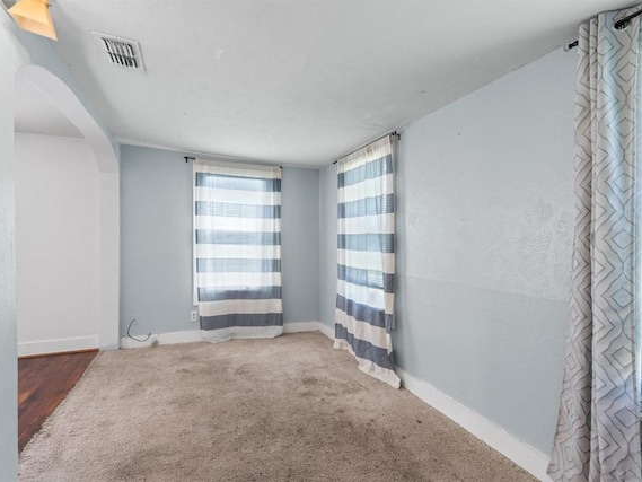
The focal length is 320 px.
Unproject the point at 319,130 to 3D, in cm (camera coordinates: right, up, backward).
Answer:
(-1, 106, -308)

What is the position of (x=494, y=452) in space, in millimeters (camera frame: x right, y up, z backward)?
(1073, -1305, -2003)

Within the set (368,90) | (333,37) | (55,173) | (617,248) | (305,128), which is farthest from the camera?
(55,173)

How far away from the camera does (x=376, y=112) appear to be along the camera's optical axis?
8.69 ft

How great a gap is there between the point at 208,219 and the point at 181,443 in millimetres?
2613

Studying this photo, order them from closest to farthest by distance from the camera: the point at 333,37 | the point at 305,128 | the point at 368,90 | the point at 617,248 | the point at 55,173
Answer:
the point at 617,248, the point at 333,37, the point at 368,90, the point at 305,128, the point at 55,173

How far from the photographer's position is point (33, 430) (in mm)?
2162

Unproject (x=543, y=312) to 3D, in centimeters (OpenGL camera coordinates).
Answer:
(124, -40, -181)

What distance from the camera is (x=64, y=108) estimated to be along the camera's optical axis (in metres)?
2.39

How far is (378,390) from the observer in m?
2.80

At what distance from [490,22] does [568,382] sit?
1776 millimetres

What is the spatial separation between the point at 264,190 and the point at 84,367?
2783 millimetres

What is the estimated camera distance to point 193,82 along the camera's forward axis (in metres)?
2.18

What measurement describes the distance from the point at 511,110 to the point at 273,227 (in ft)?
10.1

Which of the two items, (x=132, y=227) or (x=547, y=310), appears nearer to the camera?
(x=547, y=310)

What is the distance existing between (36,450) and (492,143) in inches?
135

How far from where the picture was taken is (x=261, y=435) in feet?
7.02

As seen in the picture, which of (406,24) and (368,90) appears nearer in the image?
(406,24)

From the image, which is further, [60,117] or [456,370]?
[60,117]

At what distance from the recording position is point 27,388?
9.08ft

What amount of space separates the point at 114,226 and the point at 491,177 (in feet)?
12.6

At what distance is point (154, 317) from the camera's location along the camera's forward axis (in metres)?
3.90

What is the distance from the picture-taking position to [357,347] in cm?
339
